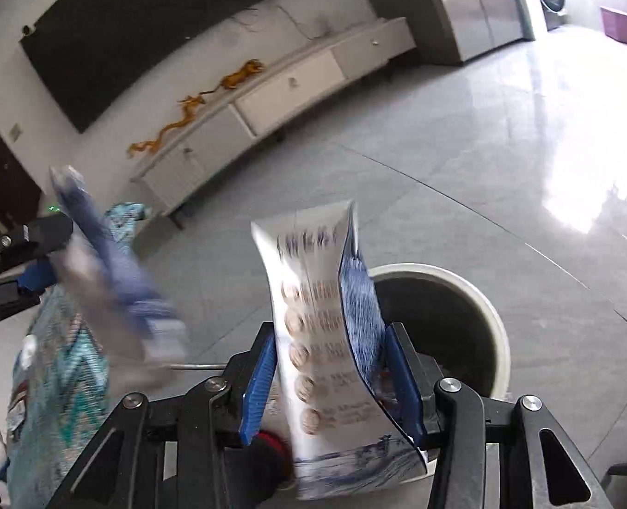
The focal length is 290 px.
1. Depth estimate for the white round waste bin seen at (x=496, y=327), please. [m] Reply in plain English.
Along the camera's viewing axis, the white round waste bin seen at (x=496, y=327) is 0.226 m out.
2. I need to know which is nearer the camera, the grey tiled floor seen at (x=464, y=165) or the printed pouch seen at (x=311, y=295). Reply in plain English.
Between the grey tiled floor seen at (x=464, y=165) and the printed pouch seen at (x=311, y=295), the one that comes first in depth is the printed pouch.
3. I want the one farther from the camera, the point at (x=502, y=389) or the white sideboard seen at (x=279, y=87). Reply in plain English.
Comparing how far the point at (x=502, y=389) and the white sideboard seen at (x=279, y=87) are from the camera, the farther is the white sideboard seen at (x=279, y=87).
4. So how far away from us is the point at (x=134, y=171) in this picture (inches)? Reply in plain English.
The point at (x=134, y=171) appears at a camera distance of 49.7 in.
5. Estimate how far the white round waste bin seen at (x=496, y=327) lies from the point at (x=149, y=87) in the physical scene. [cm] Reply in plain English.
The distance separating the point at (x=149, y=87) and the white round waste bin seen at (x=496, y=327) is roughly 175.7 cm.
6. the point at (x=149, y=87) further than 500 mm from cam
yes
